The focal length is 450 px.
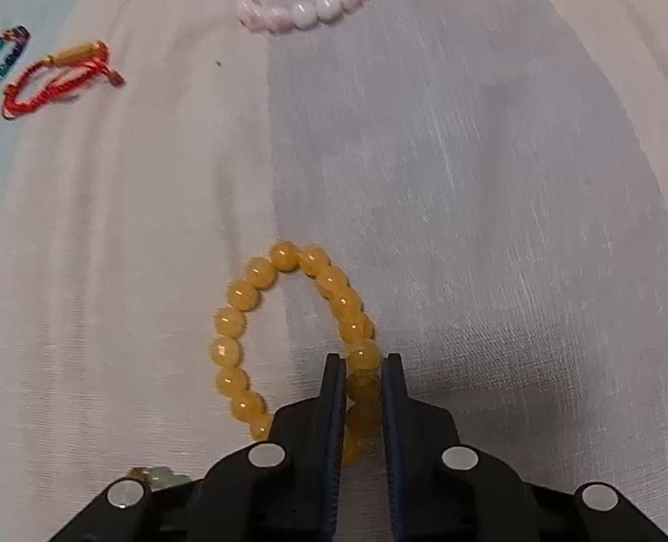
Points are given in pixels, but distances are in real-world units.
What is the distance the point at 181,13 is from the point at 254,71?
0.256 feet

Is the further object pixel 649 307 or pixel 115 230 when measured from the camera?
pixel 115 230

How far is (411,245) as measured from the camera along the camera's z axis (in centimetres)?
14.8

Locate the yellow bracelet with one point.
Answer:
(281, 337)

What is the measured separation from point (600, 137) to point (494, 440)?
12.1cm

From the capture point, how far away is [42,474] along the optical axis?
14.2 centimetres

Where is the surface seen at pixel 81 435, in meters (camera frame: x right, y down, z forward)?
(-0.096, 0.062, 0.145)

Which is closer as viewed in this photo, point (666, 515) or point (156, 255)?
point (666, 515)

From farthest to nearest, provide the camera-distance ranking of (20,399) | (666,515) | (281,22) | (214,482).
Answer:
(281,22) → (20,399) → (666,515) → (214,482)

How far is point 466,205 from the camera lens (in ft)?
0.491

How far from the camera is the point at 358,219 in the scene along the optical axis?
154 millimetres

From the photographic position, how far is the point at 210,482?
0.065 m

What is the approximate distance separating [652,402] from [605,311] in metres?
0.037

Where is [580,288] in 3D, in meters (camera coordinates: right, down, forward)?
(0.082, 0.006, 0.135)

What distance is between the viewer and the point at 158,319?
0.154 metres

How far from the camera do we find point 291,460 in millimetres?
72

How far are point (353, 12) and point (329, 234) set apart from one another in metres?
0.114

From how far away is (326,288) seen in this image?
0.148 metres
